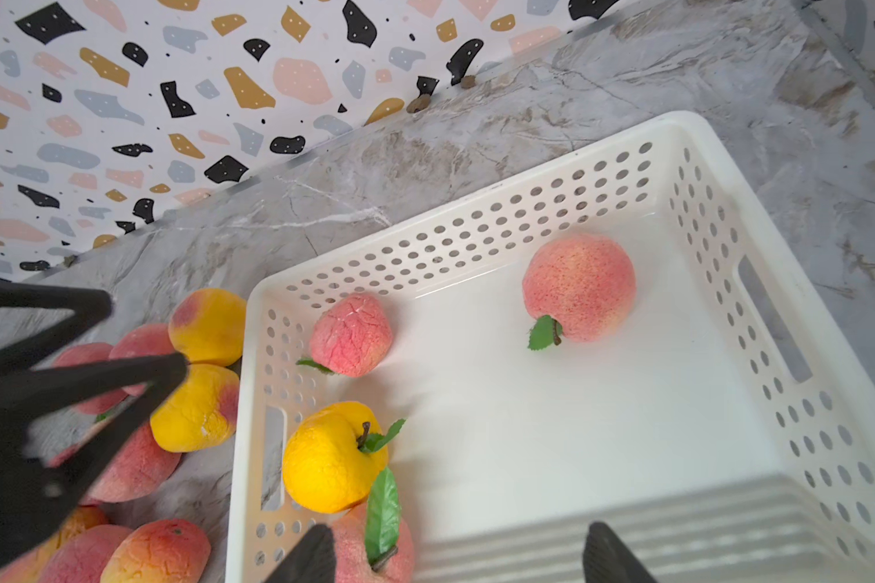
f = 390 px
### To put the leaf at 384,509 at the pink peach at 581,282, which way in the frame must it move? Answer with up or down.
up

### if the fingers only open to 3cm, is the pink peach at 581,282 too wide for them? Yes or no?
yes

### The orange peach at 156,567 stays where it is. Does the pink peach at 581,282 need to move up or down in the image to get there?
down

